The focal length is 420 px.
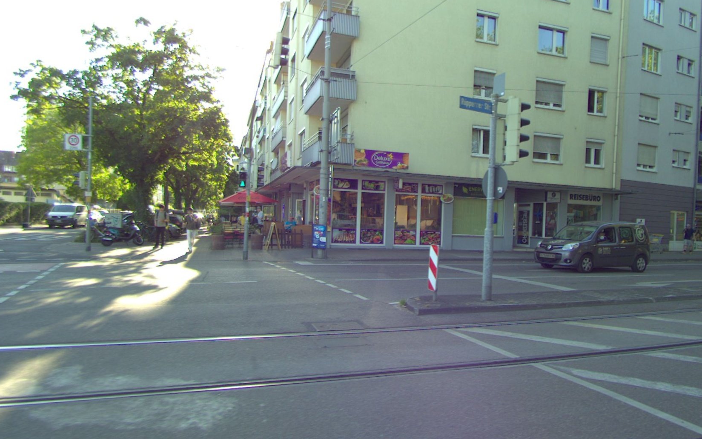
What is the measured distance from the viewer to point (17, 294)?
683 centimetres

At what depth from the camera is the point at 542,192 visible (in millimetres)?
22388

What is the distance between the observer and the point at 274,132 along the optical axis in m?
31.1

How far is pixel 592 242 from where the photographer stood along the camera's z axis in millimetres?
14681

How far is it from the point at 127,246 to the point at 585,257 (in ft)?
56.0

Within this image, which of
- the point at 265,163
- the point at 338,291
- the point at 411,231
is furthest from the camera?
the point at 265,163

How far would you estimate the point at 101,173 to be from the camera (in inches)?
2135

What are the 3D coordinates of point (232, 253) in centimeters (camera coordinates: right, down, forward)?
(-445, 121, 1556)

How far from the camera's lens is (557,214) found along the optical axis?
22.7 metres

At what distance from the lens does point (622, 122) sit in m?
24.6

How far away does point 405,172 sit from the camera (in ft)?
59.4

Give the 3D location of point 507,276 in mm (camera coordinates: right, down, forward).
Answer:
(4315, 1515, 11691)

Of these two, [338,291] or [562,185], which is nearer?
[338,291]

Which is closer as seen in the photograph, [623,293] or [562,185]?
[623,293]

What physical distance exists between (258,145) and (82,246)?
33037 mm

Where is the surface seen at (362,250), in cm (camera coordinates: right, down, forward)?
(49, 124, 1750)

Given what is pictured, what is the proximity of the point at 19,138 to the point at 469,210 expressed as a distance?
54.7 m

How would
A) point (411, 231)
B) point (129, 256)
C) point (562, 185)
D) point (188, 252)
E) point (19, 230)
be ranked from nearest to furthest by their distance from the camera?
point (129, 256) → point (188, 252) → point (411, 231) → point (562, 185) → point (19, 230)

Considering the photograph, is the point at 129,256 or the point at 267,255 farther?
the point at 267,255

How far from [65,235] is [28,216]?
17.5m

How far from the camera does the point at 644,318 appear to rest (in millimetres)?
6937

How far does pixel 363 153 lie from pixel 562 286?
9.65m

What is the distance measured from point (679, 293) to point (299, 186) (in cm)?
1857
